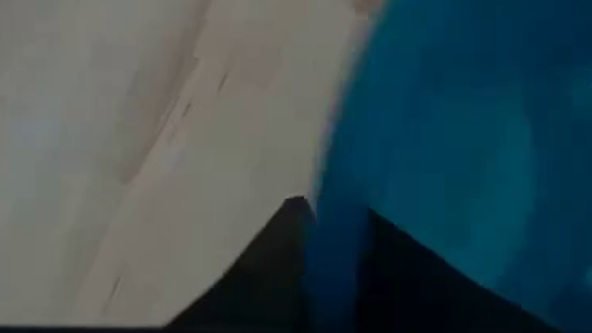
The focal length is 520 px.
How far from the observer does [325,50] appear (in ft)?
0.92

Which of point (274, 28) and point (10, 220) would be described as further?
point (274, 28)

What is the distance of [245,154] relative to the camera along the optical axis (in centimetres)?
26.1

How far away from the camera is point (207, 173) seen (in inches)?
10.01

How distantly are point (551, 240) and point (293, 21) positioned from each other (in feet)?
0.60

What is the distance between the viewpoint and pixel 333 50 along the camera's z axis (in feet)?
0.92

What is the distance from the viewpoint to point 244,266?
0.07 m

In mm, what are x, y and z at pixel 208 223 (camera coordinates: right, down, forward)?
(-43, 27, 251)

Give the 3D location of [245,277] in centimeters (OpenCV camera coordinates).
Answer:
(-0.7, 1.5, 7.1)

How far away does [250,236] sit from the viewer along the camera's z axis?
10.07 inches

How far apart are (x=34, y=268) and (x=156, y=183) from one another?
65 millimetres

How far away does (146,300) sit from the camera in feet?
0.79

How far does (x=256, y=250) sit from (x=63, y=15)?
216mm

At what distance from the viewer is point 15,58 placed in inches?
9.31

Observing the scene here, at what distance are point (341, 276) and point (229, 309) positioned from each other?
2.3 centimetres

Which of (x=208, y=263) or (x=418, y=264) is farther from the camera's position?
(x=208, y=263)

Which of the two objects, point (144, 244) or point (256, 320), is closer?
point (256, 320)

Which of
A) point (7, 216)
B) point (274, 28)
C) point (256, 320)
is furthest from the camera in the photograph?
point (274, 28)

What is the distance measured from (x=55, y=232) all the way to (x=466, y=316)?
8.41 inches

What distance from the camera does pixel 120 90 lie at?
0.814 feet

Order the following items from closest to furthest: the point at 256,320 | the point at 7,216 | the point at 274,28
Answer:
the point at 256,320
the point at 7,216
the point at 274,28

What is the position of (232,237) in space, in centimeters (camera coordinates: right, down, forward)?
(-3.1, 3.4, 25.4)

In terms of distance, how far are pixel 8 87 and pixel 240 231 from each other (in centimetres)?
13.0
